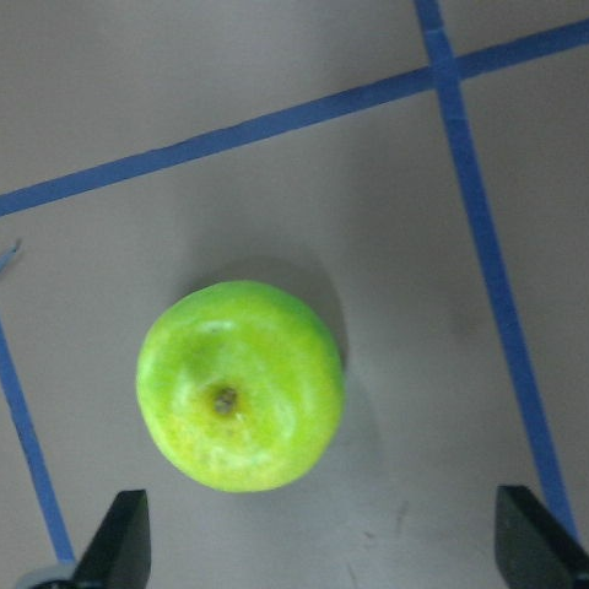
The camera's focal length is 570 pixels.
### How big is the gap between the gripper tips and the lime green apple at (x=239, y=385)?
About 6 centimeters.

